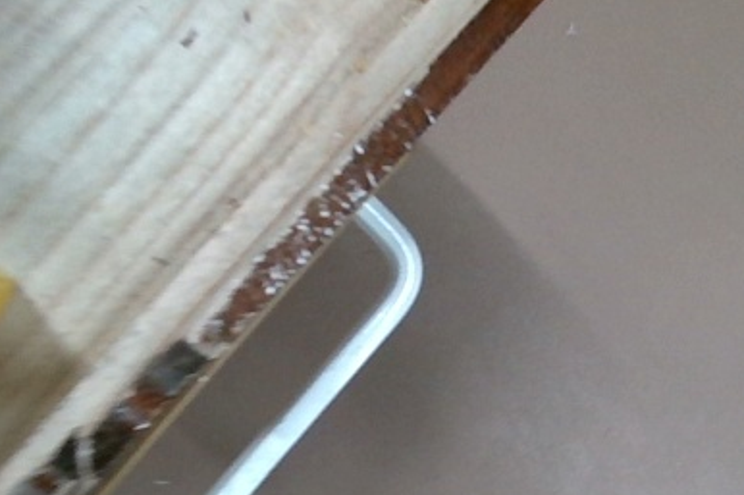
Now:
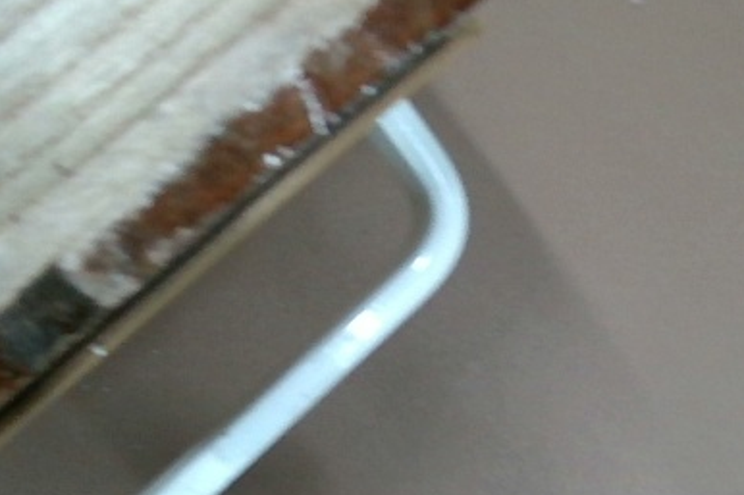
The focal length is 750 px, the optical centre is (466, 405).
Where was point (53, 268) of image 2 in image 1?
[180, 341]
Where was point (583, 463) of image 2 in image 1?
[564, 415]
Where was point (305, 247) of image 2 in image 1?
[323, 269]
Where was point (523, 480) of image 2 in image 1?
[516, 433]
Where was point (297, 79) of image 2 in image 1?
[300, 223]
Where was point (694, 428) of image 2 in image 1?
[656, 377]
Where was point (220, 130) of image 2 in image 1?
[261, 258]
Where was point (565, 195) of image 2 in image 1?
[527, 200]
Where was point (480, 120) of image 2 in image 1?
[451, 149]
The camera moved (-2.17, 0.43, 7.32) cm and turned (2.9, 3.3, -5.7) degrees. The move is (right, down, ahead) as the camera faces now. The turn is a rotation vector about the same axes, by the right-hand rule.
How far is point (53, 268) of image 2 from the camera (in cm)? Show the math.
Same point in image 1: (180, 341)
Lens distortion: small
Corrected for the turn = (180, 341) rotated by (-2.9, -3.3, 5.7) degrees = (137, 347)
Parallax in x = 137 - 53 = 84 px
Pixels from centre = 137 - 466 = -329 px
Depth = (focal length * move right - pixels from centre * move ahead) / parallax = (750 * (-2.17) - (-329) * 7.32) / 84 = (-1627.5 - (-2408.28)) / 84 = 780.78 / 84 = 9.3 cm
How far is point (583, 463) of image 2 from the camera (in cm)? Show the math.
Same point in image 1: (564, 415)
Lens distortion: small
Corrected for the turn = (564, 415) rotated by (-2.9, -3.3, 5.7) degrees = (517, 460)
Parallax in x = 517 - 583 = -66 px
Pixels from centre = 517 - 466 = 51 px
Depth = (focal length * move right - pixels from centre * move ahead) / parallax = (750 * (-2.17) - 51 * 7.32) / (-66) = (-1627.5 - 373.32) / (-66) = -2000.82 / (-66) = 30.3 cm
